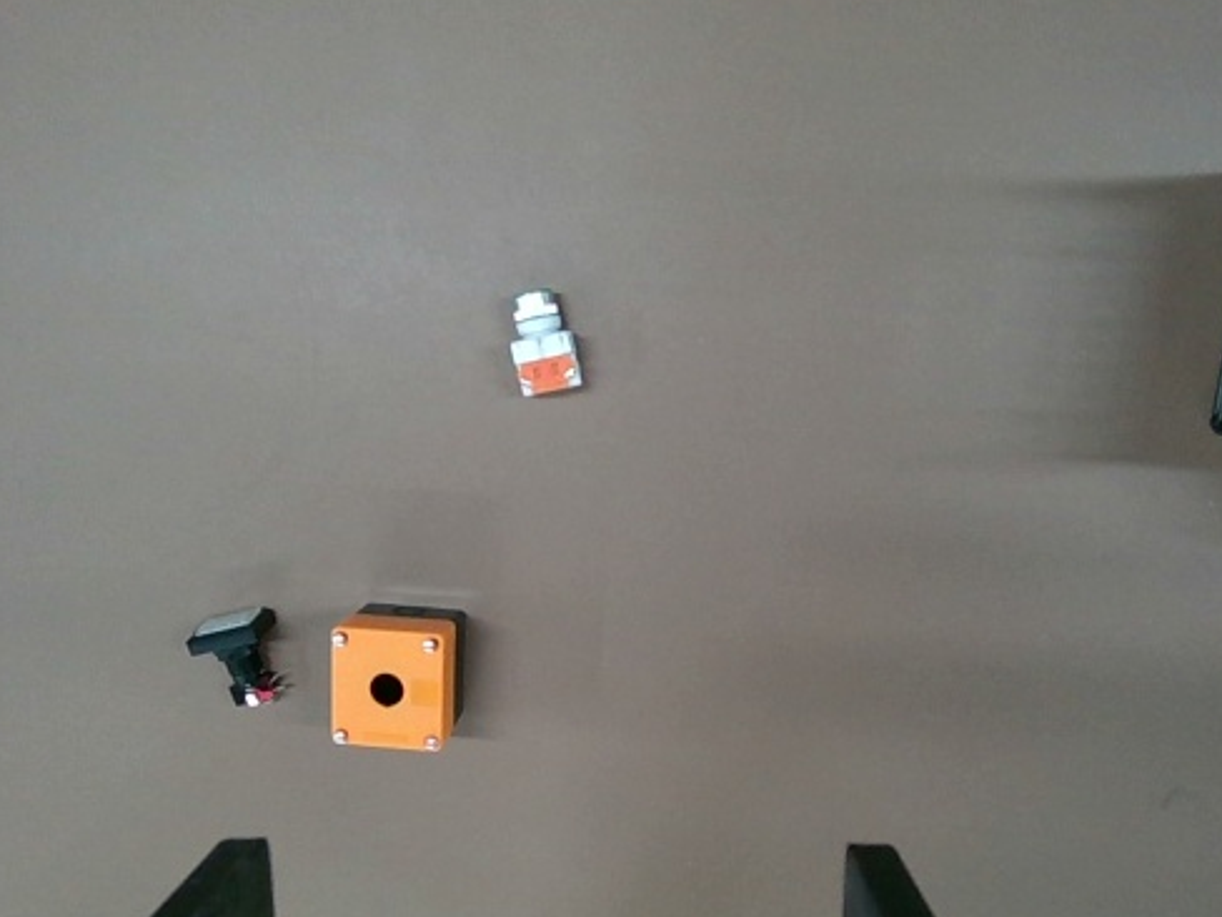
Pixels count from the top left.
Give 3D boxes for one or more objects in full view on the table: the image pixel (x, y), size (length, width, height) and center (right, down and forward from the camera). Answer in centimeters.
- orange square box: [396, 672]; [8.7, 8.0, 6.2]; [-13.3, 13.5, 62.9] cm
- small black connector: [234, 637]; [6.4, 5.2, 3.0]; [-25.5, 13.7, 65.5] cm

